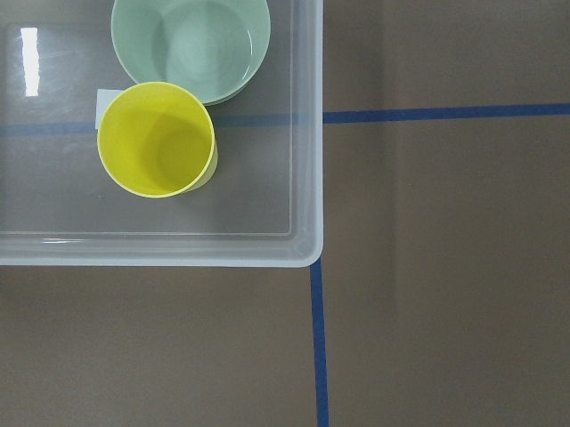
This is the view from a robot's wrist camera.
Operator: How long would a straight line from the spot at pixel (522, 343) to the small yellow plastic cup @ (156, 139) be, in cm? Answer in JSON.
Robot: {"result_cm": 36.1}
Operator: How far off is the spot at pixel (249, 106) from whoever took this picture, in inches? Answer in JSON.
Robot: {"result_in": 14.2}
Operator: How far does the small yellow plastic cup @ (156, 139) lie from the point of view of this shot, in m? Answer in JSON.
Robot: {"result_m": 0.344}
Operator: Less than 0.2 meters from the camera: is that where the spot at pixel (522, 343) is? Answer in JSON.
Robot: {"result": false}
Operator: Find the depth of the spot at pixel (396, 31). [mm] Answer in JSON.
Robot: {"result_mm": 363}
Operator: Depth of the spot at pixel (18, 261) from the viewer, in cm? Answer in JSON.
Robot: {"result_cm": 25.7}
